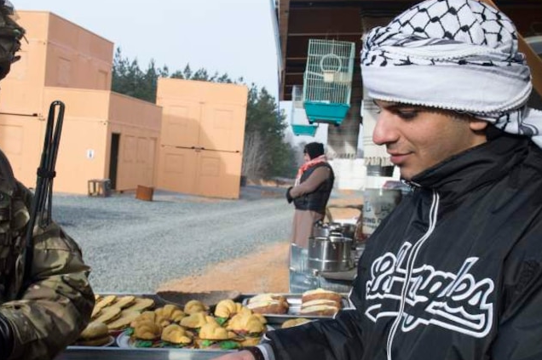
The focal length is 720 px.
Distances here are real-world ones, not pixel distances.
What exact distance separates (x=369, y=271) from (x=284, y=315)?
1.96m

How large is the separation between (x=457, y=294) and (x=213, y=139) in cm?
3884

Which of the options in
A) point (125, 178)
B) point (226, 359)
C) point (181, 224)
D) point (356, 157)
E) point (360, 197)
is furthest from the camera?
point (360, 197)

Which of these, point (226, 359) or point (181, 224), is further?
point (181, 224)

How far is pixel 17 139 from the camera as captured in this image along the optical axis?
28.4 meters

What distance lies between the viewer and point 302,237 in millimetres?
11765

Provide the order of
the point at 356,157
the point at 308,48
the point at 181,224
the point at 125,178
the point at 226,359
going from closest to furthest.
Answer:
1. the point at 226,359
2. the point at 308,48
3. the point at 356,157
4. the point at 181,224
5. the point at 125,178

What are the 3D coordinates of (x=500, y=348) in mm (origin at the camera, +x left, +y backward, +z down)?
(-498, -1599, 368)

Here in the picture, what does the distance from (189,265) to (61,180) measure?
18809mm

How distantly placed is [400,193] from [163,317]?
6.59 m

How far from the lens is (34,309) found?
91.9 inches

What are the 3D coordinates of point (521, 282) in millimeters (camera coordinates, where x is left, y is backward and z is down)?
(-540, -1609, 224)

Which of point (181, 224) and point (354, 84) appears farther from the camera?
point (181, 224)

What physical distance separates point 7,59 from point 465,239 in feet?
5.47

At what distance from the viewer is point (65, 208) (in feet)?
77.1

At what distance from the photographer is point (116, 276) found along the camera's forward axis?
486 inches

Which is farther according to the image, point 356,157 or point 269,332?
point 356,157

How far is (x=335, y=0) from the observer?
227 inches

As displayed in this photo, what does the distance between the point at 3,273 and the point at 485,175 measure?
1643mm

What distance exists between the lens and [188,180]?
40.3 meters

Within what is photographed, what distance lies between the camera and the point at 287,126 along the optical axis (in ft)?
228

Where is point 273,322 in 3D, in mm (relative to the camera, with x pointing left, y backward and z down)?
(-12, -4000, 800)

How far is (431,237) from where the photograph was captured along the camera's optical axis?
74.2 inches
